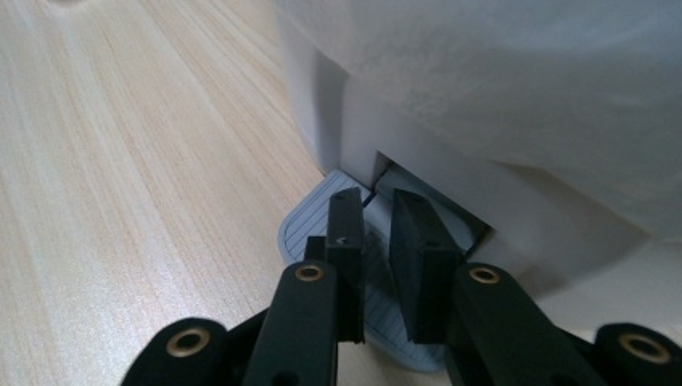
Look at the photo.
Operator: Check if pixel [139, 69] is closer to camera than pixel [330, 222]. Answer in JSON.
Robot: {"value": false}
Operator: depth from camera for pixel [132, 61]
Use m. Answer in JSON.
Robot: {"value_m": 0.164}
Operator: Distance of pixel [73, 248] from the lens, in m? Answer in JSON.
Robot: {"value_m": 0.119}
Operator: How far is pixel [74, 240] from pixel [90, 135], in m? Answer in JSON.
Robot: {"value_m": 0.047}
Operator: Please give distance of pixel [132, 61] from pixel [73, 248]. Use m. Answer in JSON.
Robot: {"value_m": 0.093}
